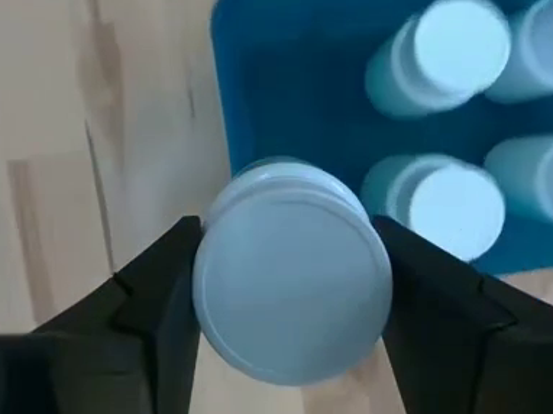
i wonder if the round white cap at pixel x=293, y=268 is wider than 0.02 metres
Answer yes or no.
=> yes
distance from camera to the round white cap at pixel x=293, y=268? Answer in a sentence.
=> The camera is separated from the round white cap at pixel x=293, y=268 by 0.08 metres.
